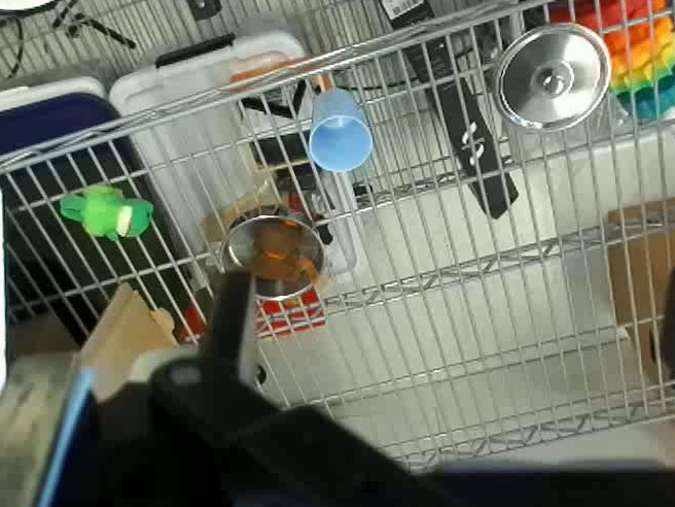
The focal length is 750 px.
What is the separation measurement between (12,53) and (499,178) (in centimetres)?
86.0

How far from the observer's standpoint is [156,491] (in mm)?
118

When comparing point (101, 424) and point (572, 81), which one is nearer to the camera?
point (101, 424)

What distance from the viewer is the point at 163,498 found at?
0.12m

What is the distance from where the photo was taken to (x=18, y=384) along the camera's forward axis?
0.347 feet

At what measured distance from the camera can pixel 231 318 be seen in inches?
5.16

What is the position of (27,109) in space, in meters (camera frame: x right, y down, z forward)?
(-0.448, -0.208, 1.077)

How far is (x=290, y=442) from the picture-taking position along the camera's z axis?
0.09 m

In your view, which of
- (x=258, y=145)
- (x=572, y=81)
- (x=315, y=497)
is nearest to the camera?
(x=315, y=497)

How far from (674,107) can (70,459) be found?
3.777 ft

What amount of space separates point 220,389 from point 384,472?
0.03m

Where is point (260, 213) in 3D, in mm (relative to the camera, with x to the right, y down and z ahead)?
(-69, -36, 674)

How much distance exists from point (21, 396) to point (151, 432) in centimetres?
2.0

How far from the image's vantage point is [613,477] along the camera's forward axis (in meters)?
0.10

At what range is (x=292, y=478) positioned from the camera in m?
0.09

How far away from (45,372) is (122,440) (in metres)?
0.01

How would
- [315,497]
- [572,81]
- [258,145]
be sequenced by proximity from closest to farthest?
[315,497]
[572,81]
[258,145]

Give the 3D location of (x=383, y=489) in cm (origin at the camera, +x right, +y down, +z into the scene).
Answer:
(0.5, 2.6, 8.4)

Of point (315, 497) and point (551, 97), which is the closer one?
point (315, 497)

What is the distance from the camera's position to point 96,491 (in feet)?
0.37

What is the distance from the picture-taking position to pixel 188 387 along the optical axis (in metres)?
0.11

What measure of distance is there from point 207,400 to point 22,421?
0.02 meters
